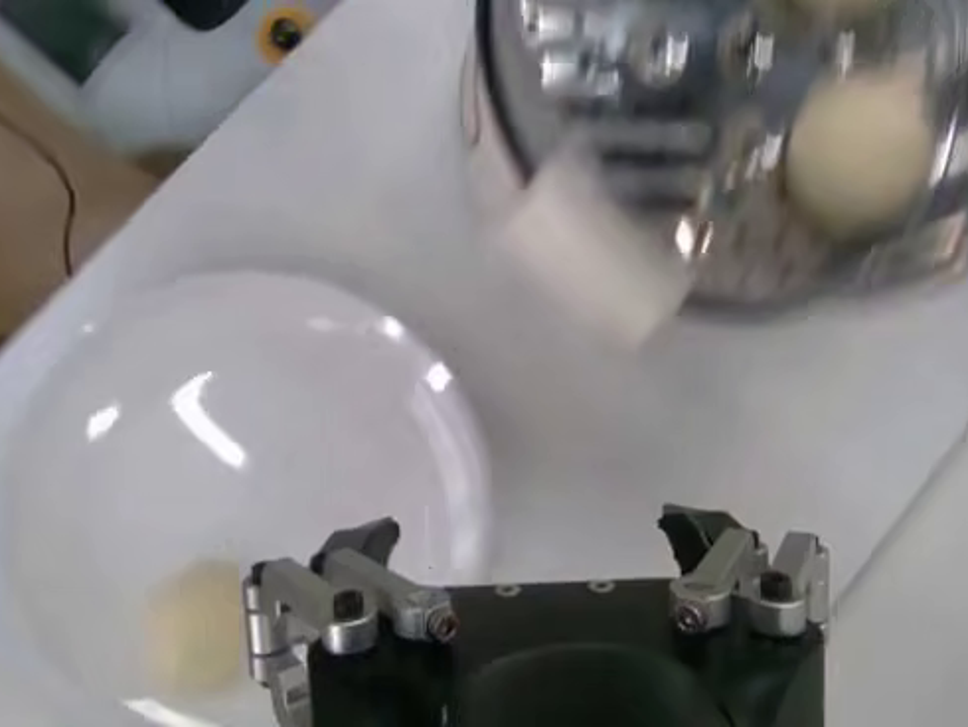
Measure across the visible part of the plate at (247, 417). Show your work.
True span: about 31.2 cm
Opposite edges: (30, 631), (427, 350)
Apparent span = sqrt((427 - 30)^2 + (631 - 350)^2) = 486 px
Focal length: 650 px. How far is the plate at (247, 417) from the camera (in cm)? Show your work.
Distance = focal length * true span / apparent span = 650 * 31.2 / 486 = 41.7 cm
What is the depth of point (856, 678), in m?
0.474
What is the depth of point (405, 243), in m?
0.463
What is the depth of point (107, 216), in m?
1.112
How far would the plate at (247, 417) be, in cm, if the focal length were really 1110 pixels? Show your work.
Distance = focal length * true span / apparent span = 1110 * 31.2 / 486 = 71.3 cm
